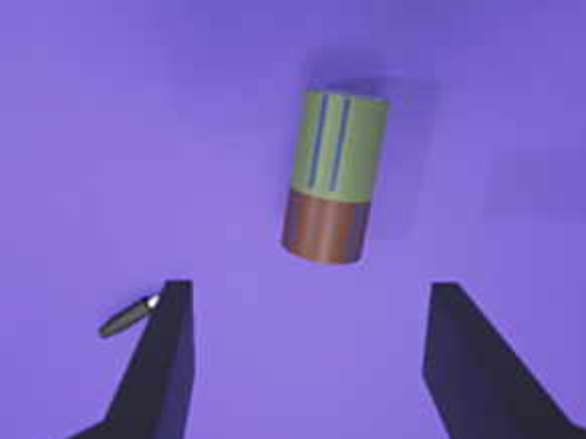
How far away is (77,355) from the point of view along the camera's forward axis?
20.8 centimetres

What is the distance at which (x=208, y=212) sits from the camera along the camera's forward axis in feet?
0.63

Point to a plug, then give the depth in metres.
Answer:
(127,317), 0.196 metres

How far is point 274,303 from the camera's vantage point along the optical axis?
0.659ft

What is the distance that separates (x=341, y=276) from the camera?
198 mm

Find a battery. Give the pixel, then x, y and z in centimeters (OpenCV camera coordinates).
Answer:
(333, 176), at (1.1, -1.3, 16.1)

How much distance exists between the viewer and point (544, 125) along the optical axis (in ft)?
0.60

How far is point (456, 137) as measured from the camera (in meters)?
0.18

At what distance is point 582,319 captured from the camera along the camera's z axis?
201mm

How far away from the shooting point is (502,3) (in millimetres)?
171

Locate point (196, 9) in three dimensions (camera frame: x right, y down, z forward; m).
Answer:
(-0.031, -0.067, 0.172)
